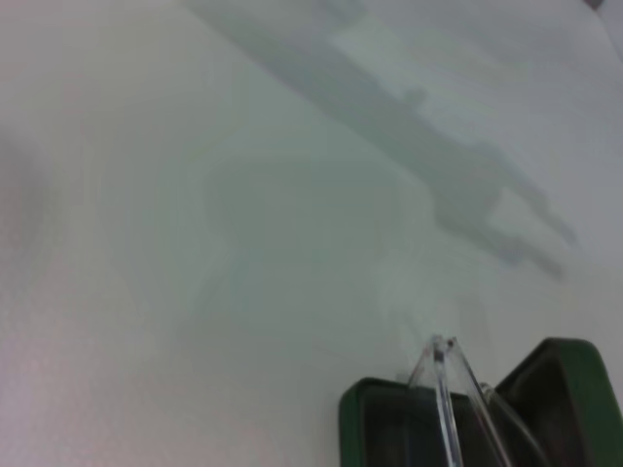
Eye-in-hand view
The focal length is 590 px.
Input: Straight-line distance, the spot @ <569, 384> to point <377, 288> (meters)? Round it.
Output: 0.12 metres
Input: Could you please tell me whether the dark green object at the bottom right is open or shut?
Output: It is open.
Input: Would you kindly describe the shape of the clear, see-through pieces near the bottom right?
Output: They are long, thin and rod-like, coming close together at the top.
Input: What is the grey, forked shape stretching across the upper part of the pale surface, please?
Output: A shadow.
Input: Which would the camera see as farther away: the spot @ <569, 384> or point <319, 170>?
Output: Point <319, 170>
